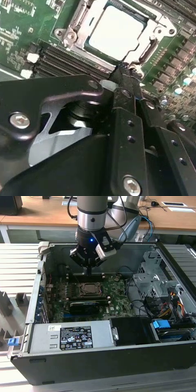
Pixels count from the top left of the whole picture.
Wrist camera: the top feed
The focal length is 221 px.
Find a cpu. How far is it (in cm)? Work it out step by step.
Location: (114, 30)
Edges: (106, 54), (128, 14)
Size in the image = √((128 - 106)² + (54 - 14)²) = 46 px
Real size ≈ 4.3 cm
Depth = focal length × real size / size in the image = 221 × 4.3 / 46 = 20.7 cm
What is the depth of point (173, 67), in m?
0.23
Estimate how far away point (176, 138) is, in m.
0.10
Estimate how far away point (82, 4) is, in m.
0.19
